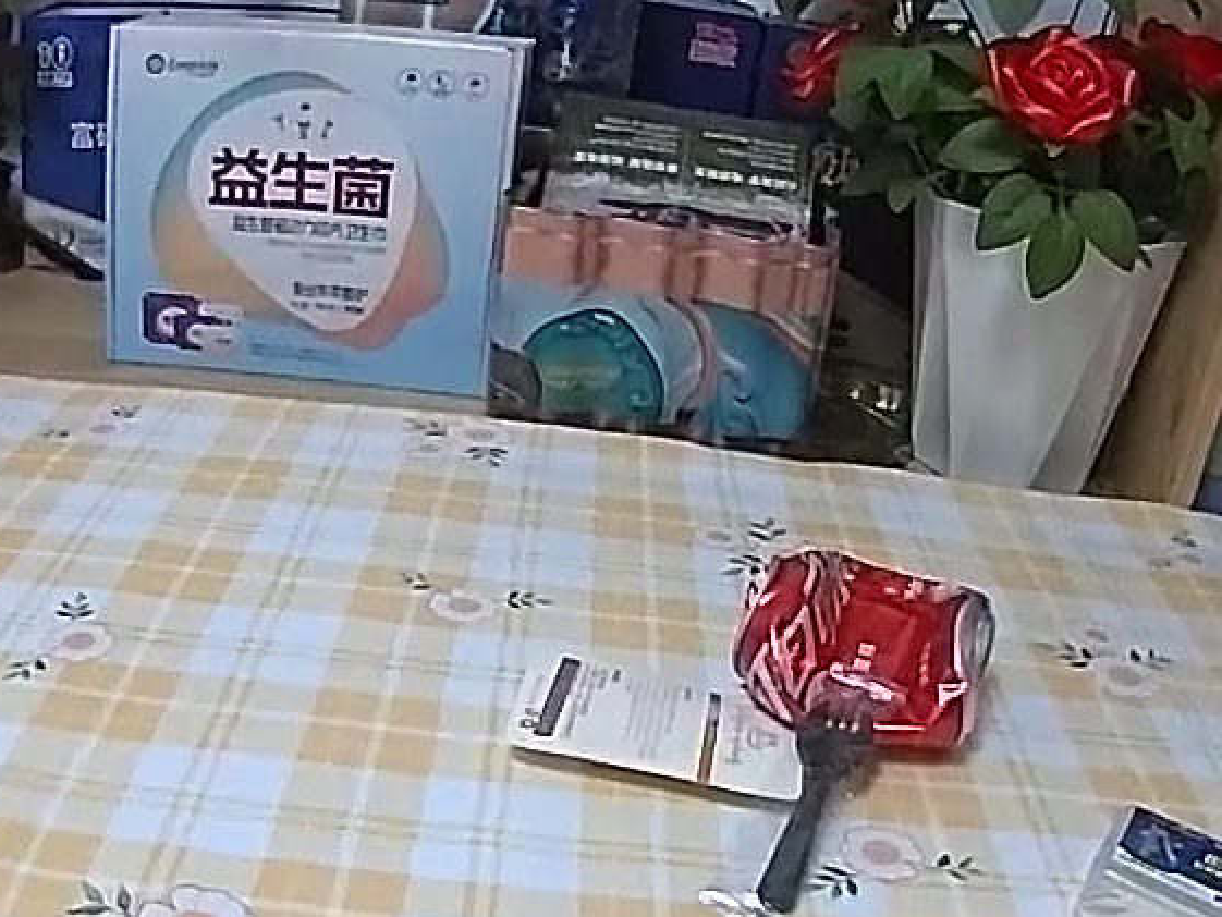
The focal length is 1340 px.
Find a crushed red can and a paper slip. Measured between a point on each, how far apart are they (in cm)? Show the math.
Crushed red can: at (852, 634), depth ≈ 55.8 cm
Paper slip: at (611, 713), depth ≈ 51.3 cm
Gap in the image plane ≈ 10.4 cm
Depth gap = 55.8 − 51.3 = 4.5 cm
Total distance = √(gap in the image plane² + depth gap²) = √(10.4² + 4.5²) = 11.3 cm
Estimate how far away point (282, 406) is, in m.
0.763
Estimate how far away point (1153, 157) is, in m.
0.715
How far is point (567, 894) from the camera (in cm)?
44.2
